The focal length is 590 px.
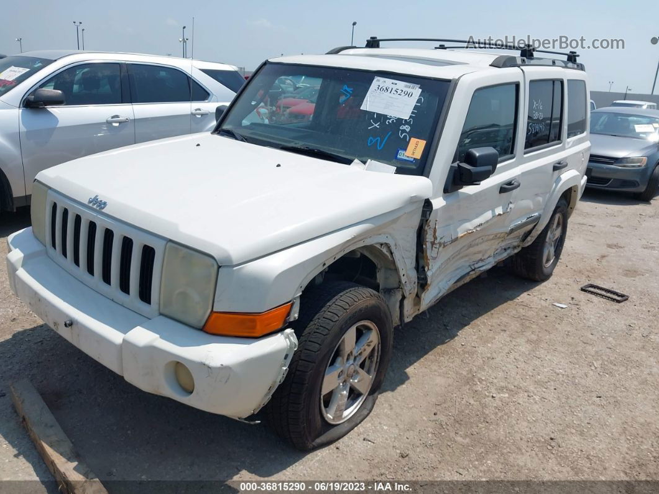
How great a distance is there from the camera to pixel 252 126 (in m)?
4.16

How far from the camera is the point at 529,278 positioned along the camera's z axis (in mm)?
5762

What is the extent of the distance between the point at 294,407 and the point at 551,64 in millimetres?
3980

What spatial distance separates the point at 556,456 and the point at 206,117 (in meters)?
5.59

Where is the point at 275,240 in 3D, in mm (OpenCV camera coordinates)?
(-230, -29, 2508)

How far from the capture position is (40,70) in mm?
5973

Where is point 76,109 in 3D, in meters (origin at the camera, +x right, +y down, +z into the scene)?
(-2.63, -1.44, 6.09)

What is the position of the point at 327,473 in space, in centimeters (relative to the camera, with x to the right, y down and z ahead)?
(-1, 112, 290)

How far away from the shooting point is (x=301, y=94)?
4.13 metres

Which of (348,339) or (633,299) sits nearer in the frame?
(348,339)

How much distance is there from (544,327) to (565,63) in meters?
2.52

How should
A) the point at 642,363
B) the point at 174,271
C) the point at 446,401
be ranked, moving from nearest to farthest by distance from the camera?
the point at 174,271 → the point at 446,401 → the point at 642,363

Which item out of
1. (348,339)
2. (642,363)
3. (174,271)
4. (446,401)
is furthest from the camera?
(642,363)

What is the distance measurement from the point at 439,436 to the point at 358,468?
58cm

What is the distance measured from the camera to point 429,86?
369cm

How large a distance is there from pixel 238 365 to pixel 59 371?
1.72 m

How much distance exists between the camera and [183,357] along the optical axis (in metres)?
2.37

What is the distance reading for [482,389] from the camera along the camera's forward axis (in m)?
3.81

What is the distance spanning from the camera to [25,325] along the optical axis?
4012 mm

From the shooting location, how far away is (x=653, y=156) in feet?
34.1

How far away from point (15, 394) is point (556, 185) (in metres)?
4.35

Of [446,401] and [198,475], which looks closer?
[198,475]

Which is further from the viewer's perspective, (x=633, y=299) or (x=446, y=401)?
(x=633, y=299)
